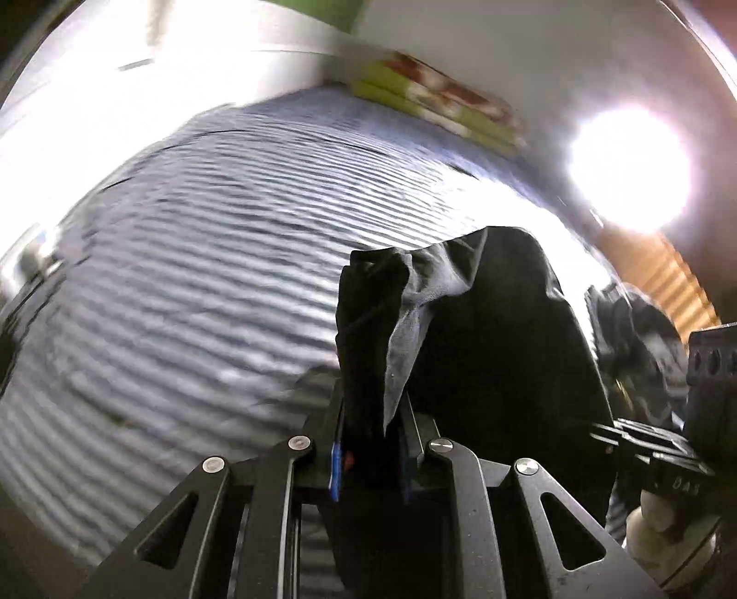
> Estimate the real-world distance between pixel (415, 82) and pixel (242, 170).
44.9 in.
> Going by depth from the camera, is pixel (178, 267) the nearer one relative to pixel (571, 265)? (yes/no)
Yes.
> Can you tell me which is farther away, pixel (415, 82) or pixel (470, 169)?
Pixel (415, 82).
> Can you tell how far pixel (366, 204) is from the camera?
17.8 in.
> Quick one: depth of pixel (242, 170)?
16.6 in.
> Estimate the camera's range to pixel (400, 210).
18.6 in.
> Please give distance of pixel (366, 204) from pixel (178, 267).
12.2 in.
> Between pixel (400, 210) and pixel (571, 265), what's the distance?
19.3 in.
